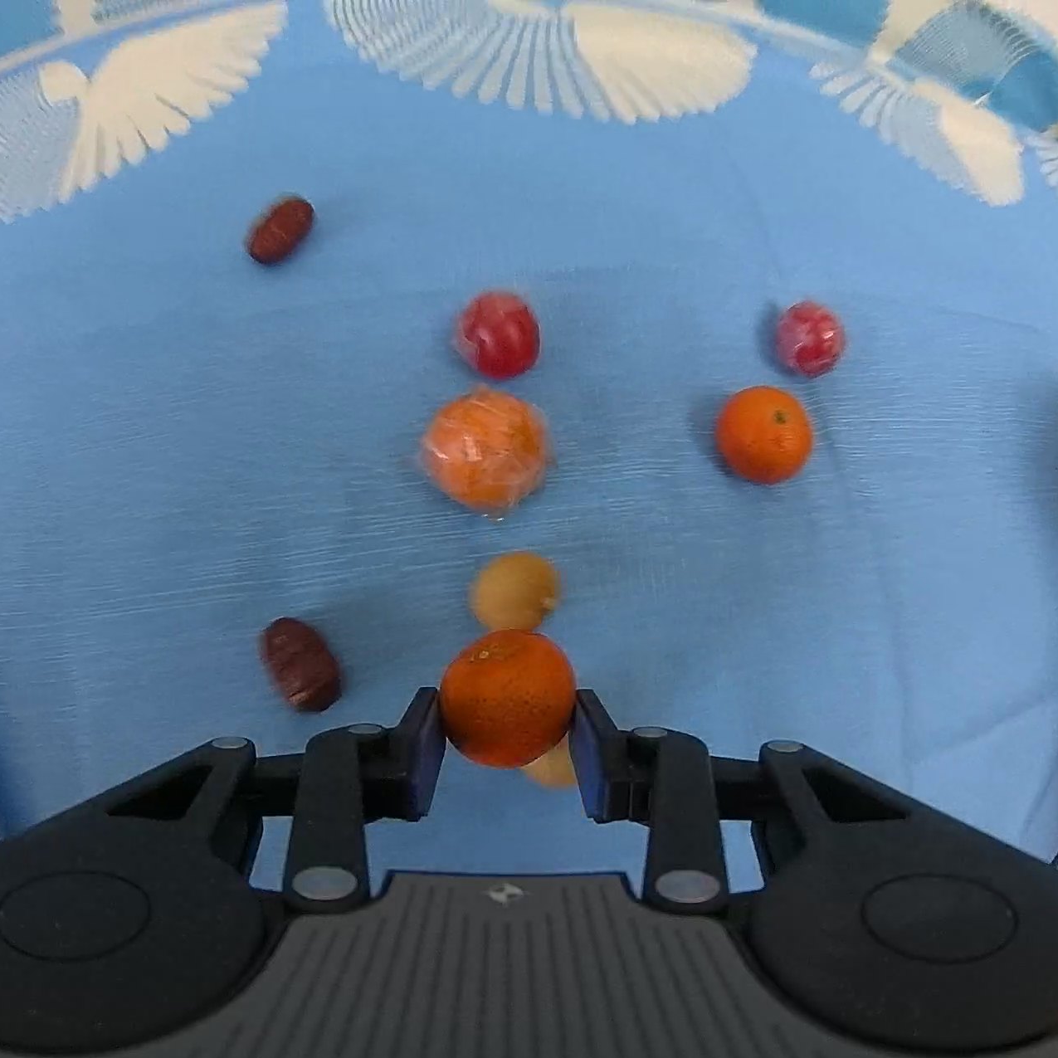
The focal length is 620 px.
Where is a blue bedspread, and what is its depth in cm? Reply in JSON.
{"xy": [114, 465], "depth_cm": 19.7}
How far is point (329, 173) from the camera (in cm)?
23.2
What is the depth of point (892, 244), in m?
0.26
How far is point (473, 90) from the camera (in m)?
0.25
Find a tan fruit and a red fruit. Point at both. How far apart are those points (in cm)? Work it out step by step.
Tan fruit: pixel (514, 590), depth ≈ 18.7 cm
Red fruit: pixel (497, 334), depth ≈ 20.1 cm
Offset across the image ≈ 8.6 cm
Depth offset = 20.1 − 18.7 = 1.4 cm
Total distance = √(offset across the image² + depth offset²) = √(8.6² + 1.4²) = 8.7 cm
